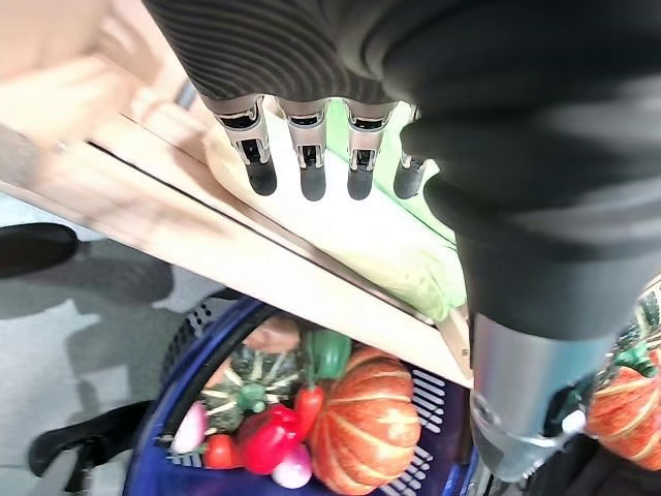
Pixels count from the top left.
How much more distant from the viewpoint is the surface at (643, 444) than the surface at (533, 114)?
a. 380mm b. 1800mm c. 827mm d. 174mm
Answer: a
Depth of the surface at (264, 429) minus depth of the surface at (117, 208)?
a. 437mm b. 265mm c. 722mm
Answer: b
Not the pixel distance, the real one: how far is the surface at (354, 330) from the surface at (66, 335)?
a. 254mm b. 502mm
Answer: b
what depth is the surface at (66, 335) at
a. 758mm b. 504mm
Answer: b
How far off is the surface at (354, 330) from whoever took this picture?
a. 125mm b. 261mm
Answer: b
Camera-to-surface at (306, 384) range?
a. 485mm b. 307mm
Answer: a
